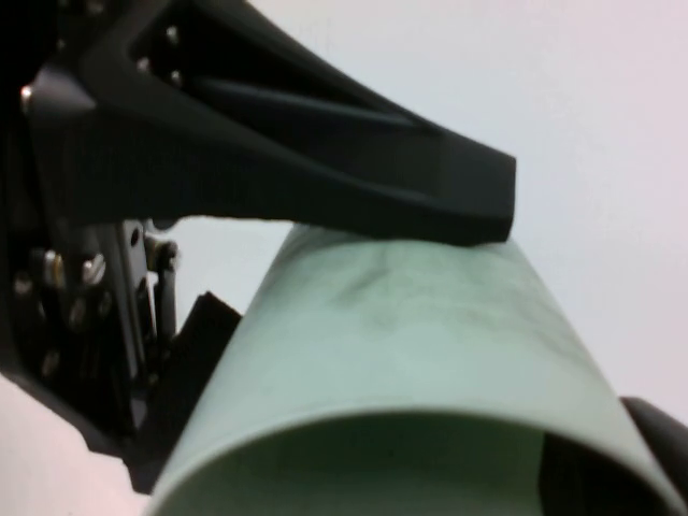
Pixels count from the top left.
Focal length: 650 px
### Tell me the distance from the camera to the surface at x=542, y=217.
48.5cm.

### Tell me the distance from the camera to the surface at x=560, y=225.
48.6cm.

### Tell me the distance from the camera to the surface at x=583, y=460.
9.0cm.

